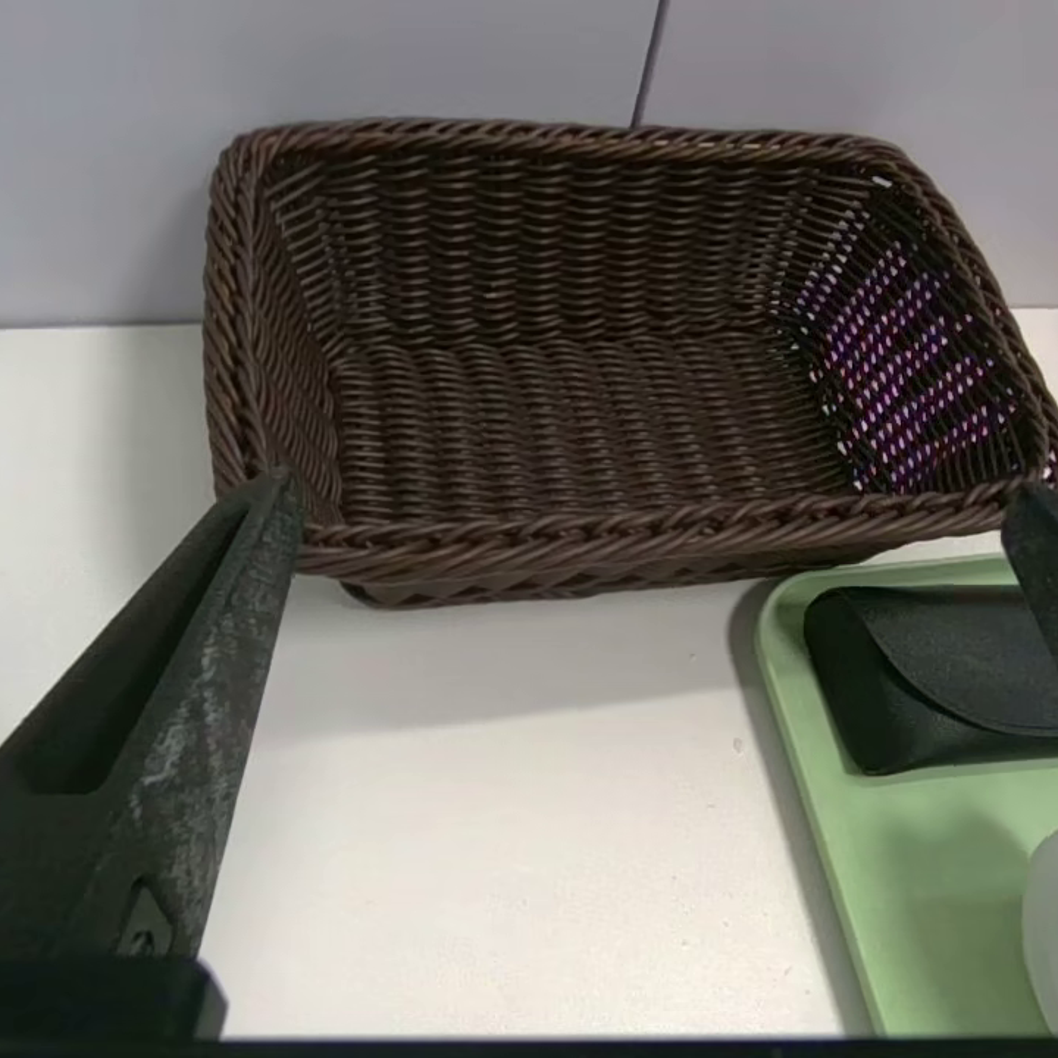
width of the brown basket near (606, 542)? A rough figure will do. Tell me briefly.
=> That'd be about 0.19 meters.
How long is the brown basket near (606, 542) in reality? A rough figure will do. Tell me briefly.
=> 0.30 meters.
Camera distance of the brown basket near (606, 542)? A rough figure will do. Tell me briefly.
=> It's about 0.29 meters away.
